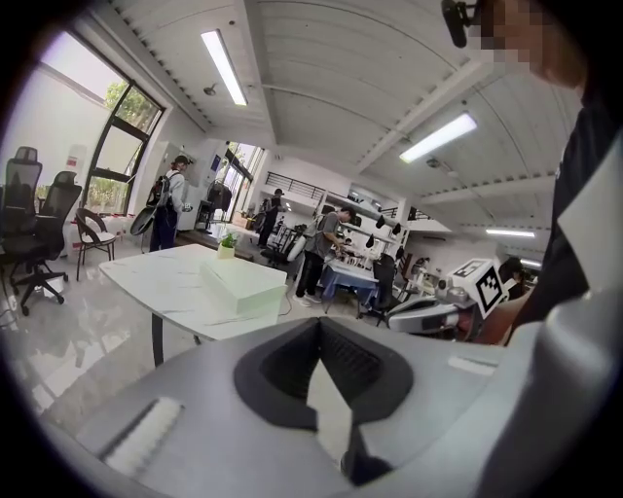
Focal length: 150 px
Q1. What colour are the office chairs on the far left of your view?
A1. Black

Q2. Estimate the camera's range to the spot at <243, 285>. Use cm. No need to be exact.
A2. 49 cm

Q3. I'm trying to figure out how much farther back the spot at <421, 270> is than the spot at <283, 314>. Any idea, in cm? No need to be exact.
A3. 102 cm

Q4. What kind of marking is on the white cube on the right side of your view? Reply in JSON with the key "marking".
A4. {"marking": "black and white square fiducial marker"}

Q5. Which is the more faraway one, the spot at <411, 170> or the spot at <419, 151>?
A5. The spot at <411, 170>

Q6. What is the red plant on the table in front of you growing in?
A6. The plant on the table is green, not red, and it sits in a small light-coloured pot.

